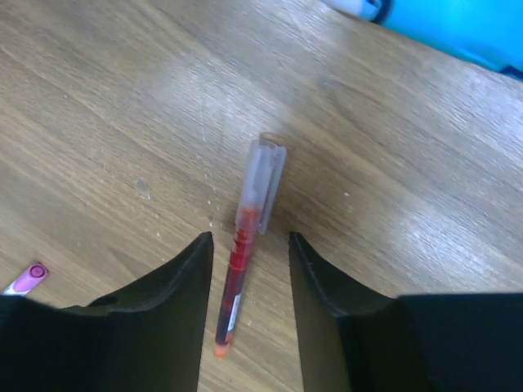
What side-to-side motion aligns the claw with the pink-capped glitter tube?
Roughly 15.3 centimetres to the left.

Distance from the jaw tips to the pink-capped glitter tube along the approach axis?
2.3 centimetres or so.

